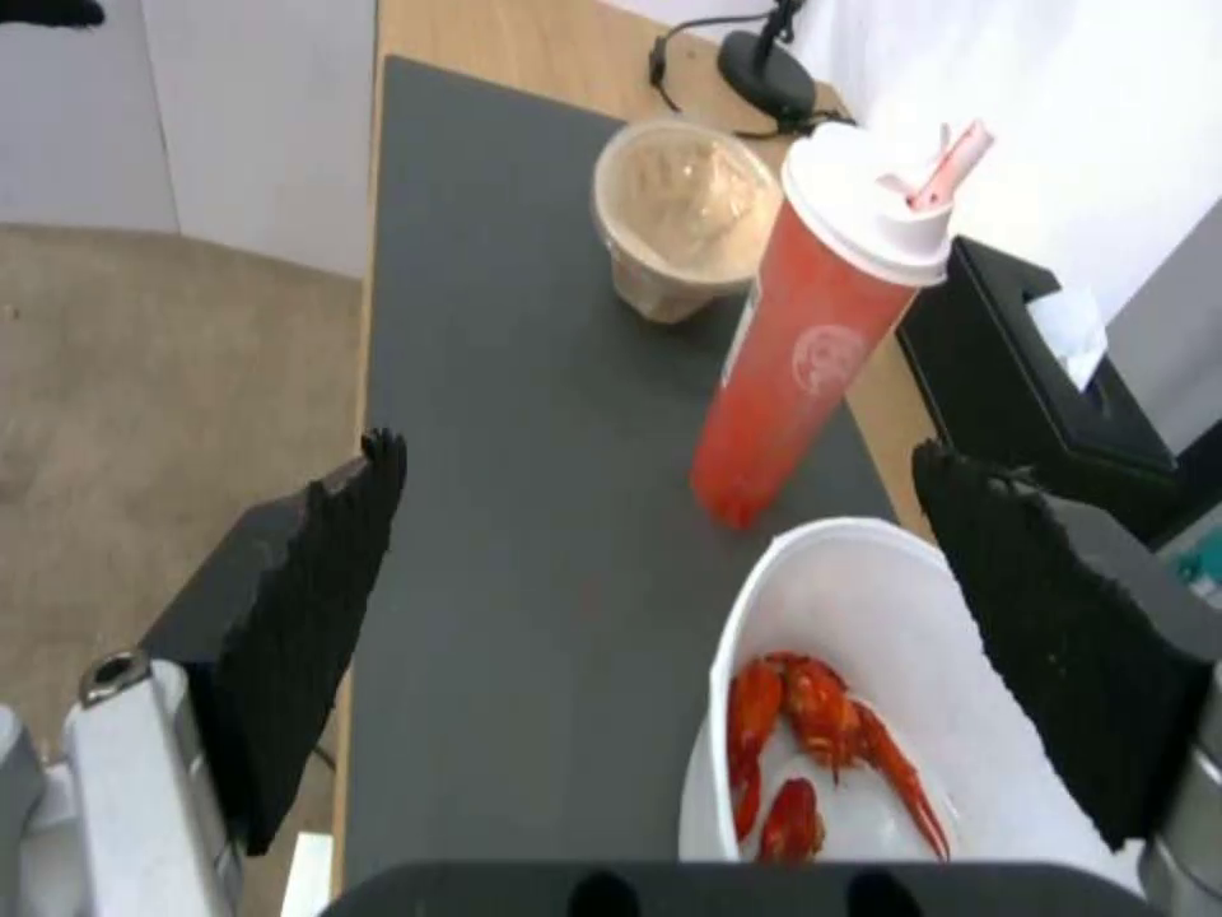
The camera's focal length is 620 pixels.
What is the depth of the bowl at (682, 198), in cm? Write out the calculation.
Real span ~ 16.8 cm
Edge pixels: (643, 313), (707, 128)
Span in pixels = sqrt((707 - 643)**2 + (313 - 128)**2) = 196 px
Distance from the camera = focal length * real span / span in pixels = 620 * 16.8 / 196 = 53.1 cm
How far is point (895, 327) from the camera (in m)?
0.645
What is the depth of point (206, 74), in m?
1.195
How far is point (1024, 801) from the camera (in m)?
0.327
